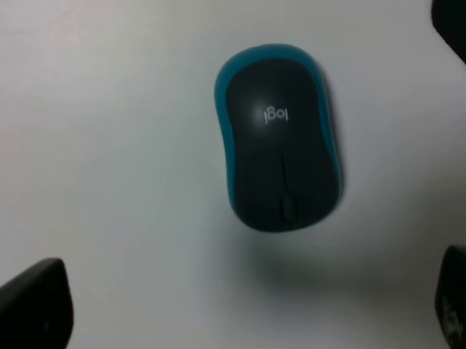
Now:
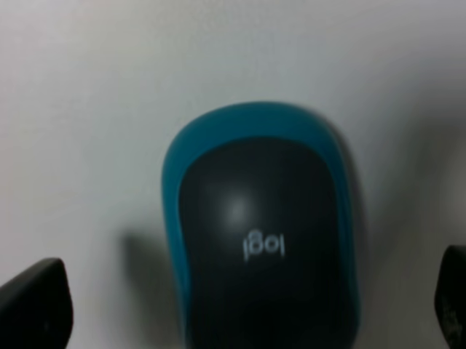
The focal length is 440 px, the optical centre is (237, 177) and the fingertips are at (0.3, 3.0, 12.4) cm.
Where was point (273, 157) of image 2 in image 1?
[277, 67]
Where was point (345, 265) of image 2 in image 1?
[325, 133]
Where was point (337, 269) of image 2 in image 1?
[320, 133]
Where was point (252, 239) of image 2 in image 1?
[269, 111]
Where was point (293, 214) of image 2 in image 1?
[291, 97]
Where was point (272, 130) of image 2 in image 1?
[276, 55]
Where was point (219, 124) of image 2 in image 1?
[245, 55]
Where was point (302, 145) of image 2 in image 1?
[294, 62]
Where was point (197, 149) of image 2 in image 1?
[233, 69]
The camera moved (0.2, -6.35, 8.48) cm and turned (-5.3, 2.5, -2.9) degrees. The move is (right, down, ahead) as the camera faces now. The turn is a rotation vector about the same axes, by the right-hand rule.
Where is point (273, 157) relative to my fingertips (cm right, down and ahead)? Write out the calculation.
In image 1: (277, 67)
Lens distortion: small
Without the rotation = (277, 67) rotated by (5.3, -2.5, 2.9) degrees = (265, 25)
Shift in y = 25 − 157 = -132 px
Pixels from centre = 25 − 177 = -152 px
Depth = (focal length × move down − pixels from centre × move ahead) ÷ shift = (440 × (-6.35) − (-152) × 8.48) ÷ (-132) = (-2794 − (-1288.96)) ÷ (-132) = -1505.04 ÷ (-132) = 11.4 cm
Right of the camera = (x − centre x) × depth ÷ focal length = (273 − 237) × 11.4 ÷ 440 = 0.9 cm
Down from the camera = (y − centre y) × depth ÷ focal length = (157 − 177) × 11.4 ÷ 440 = -0.5 cm
Offset = (right, down, depth) − fingertips = (0.9, -0.5, 11.4) − (0.3, 3.0, 12.4) = (0.6, -3.5, -1.0) cm
Between the fingers? no
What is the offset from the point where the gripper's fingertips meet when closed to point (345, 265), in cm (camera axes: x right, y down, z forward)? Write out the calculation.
In image 1: (325, 133)
Lens distortion: small
Without the rotation = (325, 133) rotated by (5.3, -2.5, 2.9) degrees = (309, 96)
Shift in y = 96 − 265 = -169 px
Pixels from centre = 96 − 177 = -81 px
Depth = (focal length × move down − pixels from centre × move ahead) ÷ shift = (440 × (-6.35) − (-81) × 8.48) ÷ (-169) = (-2794 − (-686.88)) ÷ (-169) = -2107.12 ÷ (-169) = 12.5 cm
Right of the camera = (x − centre x) × depth ÷ focal length = (345 − 237) × 12.5 ÷ 440 = 3.1 cm
Down from the camera = (y − centre y) × depth ÷ focal length = (265 − 177) × 12.5 ÷ 440 = 2.5 cm
Offset = (right, down, depth) − fingertips = (3.1, 2.5, 12.5) − (0.3, 3.0, 12.4) = (2.8, -0.5, 0.1) cm
Between the fingers? maybe
